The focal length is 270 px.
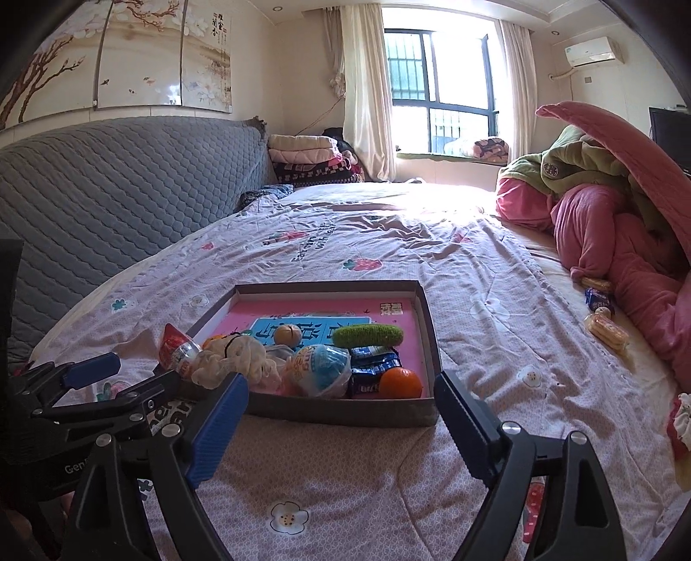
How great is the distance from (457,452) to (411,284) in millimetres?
256

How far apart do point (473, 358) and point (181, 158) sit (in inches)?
49.15

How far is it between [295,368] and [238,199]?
1365mm

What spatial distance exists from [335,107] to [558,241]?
261.2 cm

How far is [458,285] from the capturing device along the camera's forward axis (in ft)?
1.375

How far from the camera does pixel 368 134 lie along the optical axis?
223.7cm

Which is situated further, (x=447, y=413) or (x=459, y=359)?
(x=459, y=359)

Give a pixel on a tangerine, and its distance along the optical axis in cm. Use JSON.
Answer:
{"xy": [400, 383], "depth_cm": 20.7}

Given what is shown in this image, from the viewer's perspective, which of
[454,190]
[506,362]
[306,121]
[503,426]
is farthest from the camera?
[306,121]

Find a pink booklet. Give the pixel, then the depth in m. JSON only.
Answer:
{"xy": [414, 347], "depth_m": 0.292}

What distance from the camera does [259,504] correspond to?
0.508 ft

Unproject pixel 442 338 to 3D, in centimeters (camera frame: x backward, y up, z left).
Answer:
(-30.9, -4.5, -12.3)

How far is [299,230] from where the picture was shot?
72.7 cm

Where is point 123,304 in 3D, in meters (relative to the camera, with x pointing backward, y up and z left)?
(-0.429, -0.006, 0.474)

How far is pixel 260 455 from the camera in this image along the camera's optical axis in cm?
19.0

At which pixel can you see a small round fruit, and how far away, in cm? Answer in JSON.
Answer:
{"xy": [287, 335], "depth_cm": 28.9}

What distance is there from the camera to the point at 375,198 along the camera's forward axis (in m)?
1.164

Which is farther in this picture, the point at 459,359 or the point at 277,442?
the point at 459,359

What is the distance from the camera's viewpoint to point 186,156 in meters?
0.903

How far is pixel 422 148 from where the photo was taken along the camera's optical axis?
292.3 cm

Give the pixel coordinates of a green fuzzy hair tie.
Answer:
(368, 335)
